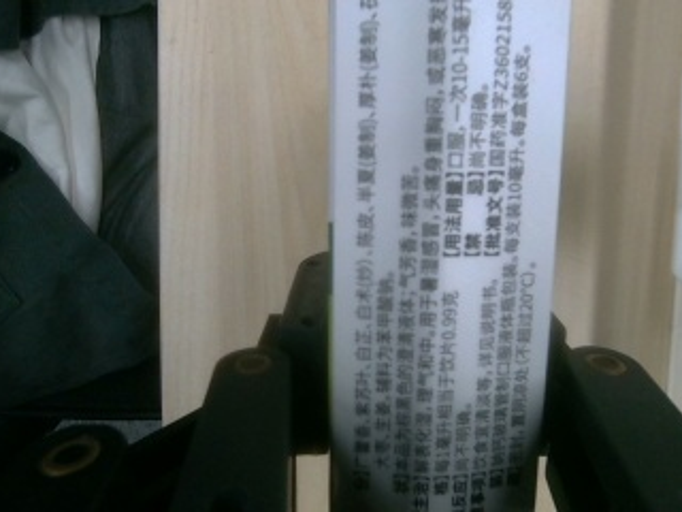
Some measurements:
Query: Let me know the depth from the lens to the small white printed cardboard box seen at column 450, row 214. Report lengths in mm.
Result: 61 millimetres
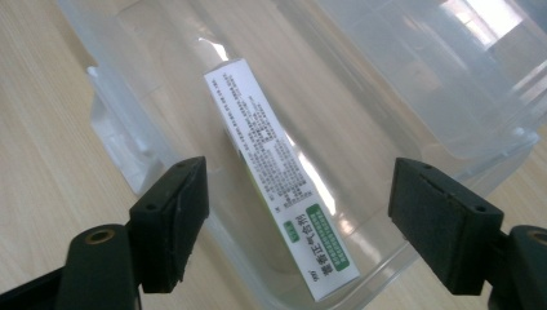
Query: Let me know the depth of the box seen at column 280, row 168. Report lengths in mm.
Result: 153 millimetres
